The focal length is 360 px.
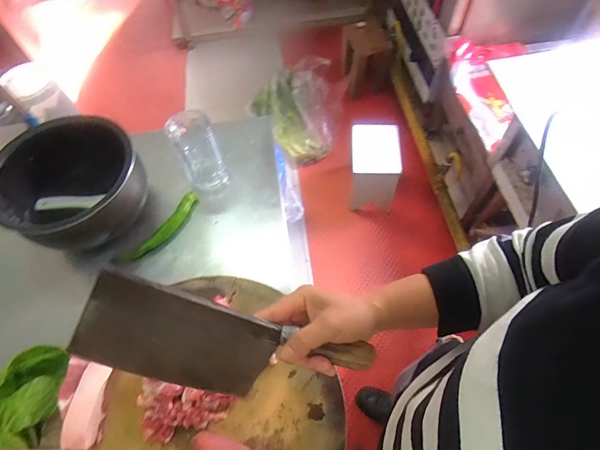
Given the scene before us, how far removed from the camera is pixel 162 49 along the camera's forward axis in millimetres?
2074

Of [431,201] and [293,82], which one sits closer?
[431,201]

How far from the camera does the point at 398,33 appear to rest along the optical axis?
1659mm

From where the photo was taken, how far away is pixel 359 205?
1.570 m

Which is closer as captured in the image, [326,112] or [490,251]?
[490,251]

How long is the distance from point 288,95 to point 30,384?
1.579 m

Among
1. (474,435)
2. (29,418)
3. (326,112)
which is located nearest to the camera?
(474,435)

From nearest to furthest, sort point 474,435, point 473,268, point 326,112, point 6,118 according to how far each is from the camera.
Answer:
point 474,435 < point 473,268 < point 326,112 < point 6,118

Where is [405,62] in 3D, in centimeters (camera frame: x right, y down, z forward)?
(50.1, -77.0, 169.0)

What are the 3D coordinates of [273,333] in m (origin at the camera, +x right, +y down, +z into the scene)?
(-0.025, 0.103, 0.339)

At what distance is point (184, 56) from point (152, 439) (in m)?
2.237

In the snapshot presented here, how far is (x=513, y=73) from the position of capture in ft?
3.007

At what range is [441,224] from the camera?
1.557 m

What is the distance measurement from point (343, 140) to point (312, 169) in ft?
0.682

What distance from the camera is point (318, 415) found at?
45.4 centimetres

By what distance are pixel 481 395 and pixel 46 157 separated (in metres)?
0.723

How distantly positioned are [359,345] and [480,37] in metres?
1.805

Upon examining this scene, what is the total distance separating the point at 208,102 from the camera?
2089mm

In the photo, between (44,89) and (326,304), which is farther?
(44,89)

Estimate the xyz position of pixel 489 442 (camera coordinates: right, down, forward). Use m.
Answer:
(0.104, 0.120, 0.192)

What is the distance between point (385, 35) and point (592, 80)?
943 millimetres

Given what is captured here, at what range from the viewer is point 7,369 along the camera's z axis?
1.538 feet

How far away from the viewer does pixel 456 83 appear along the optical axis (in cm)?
127.4
